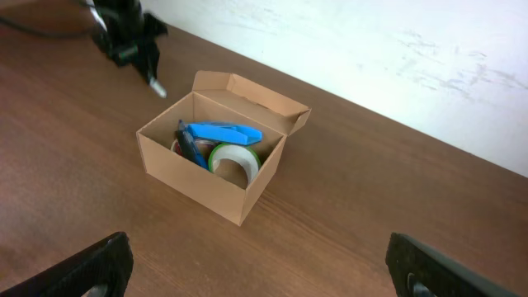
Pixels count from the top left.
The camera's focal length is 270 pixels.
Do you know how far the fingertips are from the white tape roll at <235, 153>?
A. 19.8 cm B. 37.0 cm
B
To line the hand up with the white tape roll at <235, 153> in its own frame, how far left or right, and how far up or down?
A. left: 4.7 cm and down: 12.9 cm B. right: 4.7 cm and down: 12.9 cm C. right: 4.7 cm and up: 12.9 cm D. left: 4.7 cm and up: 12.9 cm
A
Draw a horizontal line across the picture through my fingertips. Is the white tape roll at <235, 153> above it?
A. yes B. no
A
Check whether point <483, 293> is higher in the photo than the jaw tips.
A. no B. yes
A
